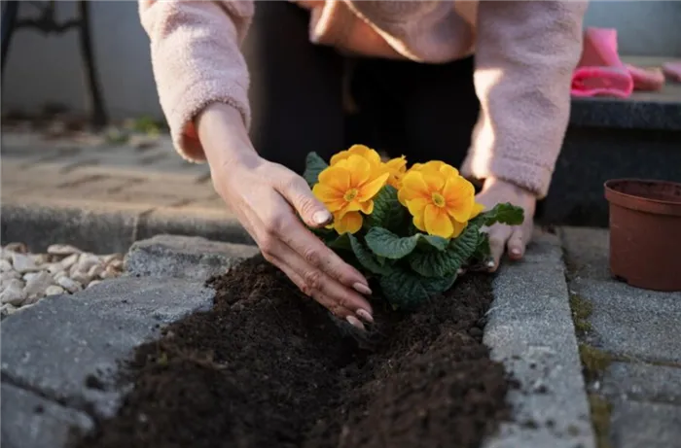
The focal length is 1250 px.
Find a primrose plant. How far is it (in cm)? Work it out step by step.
Location: (404, 221)
Edge pixels: (304, 176), (487, 258)
Apparent size = sqrt((487 - 304)^2 + (258 - 176)^2) = 201 px
Physical size ≈ 14.5 cm
Distance = focal length * physical size / apparent size = 1250 * 14.5 / 201 = 90.2 cm
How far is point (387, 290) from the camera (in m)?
0.915
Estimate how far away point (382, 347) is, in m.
0.916
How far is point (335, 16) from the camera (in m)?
1.132
